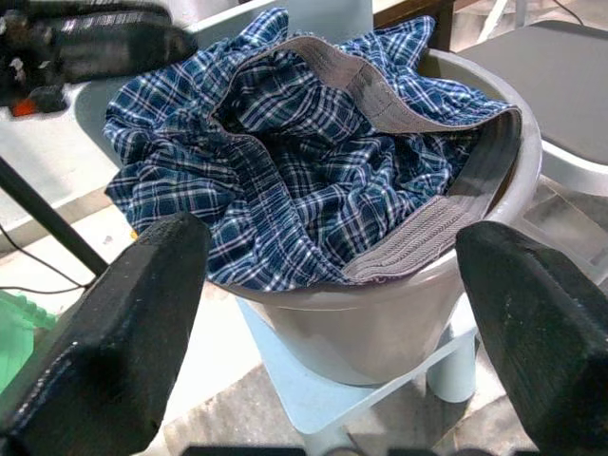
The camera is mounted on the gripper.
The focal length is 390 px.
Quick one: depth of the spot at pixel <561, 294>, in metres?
about 0.066 metres
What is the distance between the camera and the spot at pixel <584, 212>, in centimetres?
about 92.5 centimetres
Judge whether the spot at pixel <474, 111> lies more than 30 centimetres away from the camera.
no
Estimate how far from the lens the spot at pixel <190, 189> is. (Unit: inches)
about 9.8 inches
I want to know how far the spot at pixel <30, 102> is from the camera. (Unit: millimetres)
about 192 millimetres
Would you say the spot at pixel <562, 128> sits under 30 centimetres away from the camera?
no
